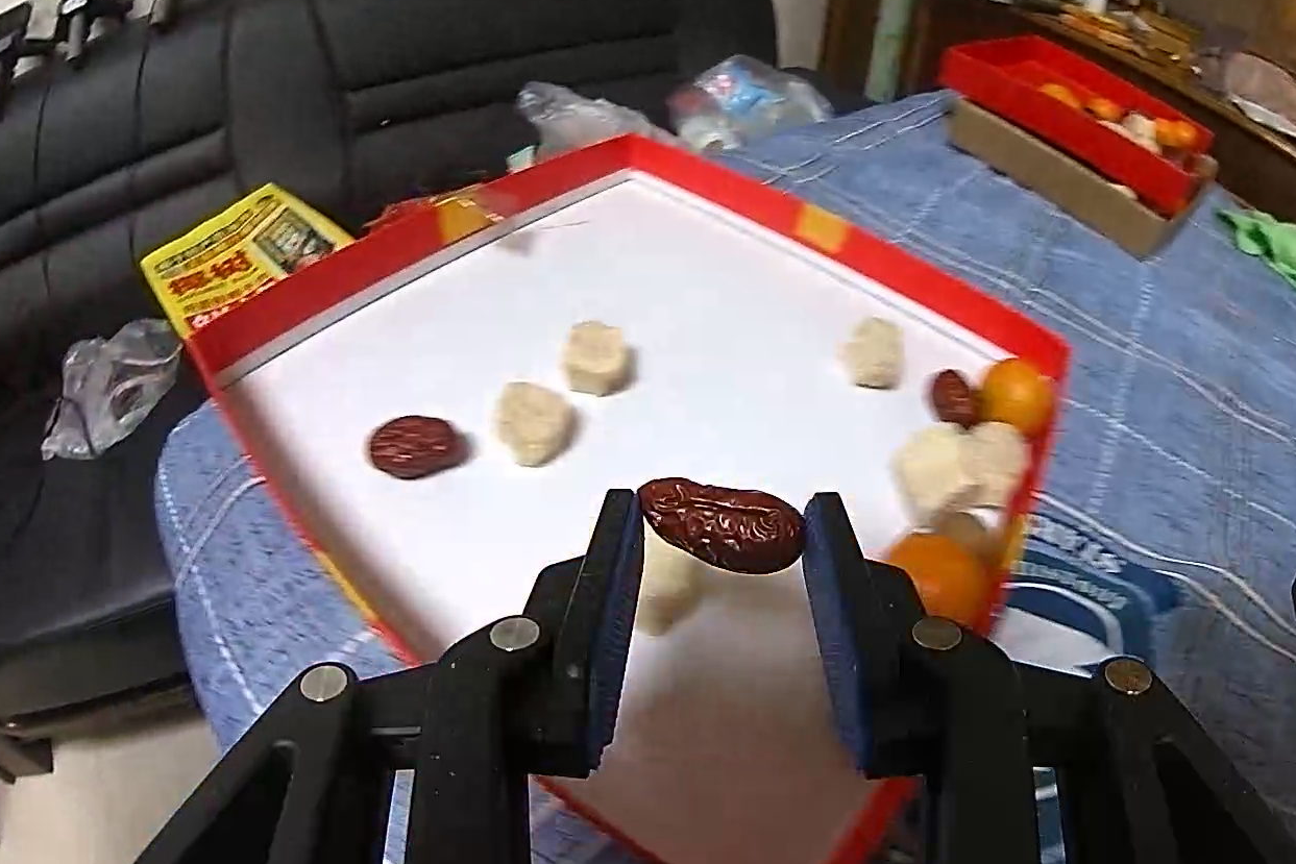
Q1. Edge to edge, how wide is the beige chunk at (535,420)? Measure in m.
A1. 0.025 meters

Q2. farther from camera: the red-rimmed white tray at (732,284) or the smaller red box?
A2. the smaller red box

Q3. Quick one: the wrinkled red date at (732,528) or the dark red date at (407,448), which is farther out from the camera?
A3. the dark red date

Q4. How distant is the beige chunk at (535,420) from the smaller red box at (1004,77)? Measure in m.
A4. 0.461 meters

